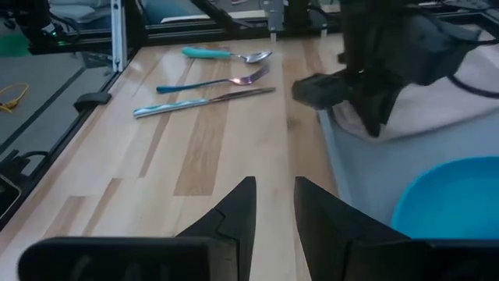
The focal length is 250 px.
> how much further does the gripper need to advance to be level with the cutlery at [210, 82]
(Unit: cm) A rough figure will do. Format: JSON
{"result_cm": 36}
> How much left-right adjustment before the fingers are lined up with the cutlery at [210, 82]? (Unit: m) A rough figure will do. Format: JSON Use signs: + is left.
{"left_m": 0.08}
